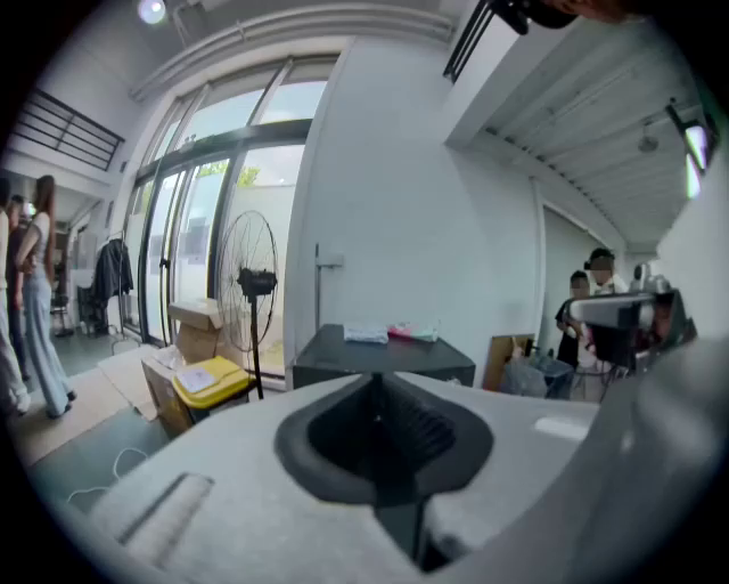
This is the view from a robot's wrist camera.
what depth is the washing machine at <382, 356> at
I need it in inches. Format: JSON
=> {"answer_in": 22.5}
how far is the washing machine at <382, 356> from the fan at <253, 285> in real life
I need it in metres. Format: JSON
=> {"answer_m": 0.810}
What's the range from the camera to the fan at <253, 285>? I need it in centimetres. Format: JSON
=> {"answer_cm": 87.1}
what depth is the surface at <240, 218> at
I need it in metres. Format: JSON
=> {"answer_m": 1.363}
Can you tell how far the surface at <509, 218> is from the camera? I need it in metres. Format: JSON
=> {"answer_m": 1.265}
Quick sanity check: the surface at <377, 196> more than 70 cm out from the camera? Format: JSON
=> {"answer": true}
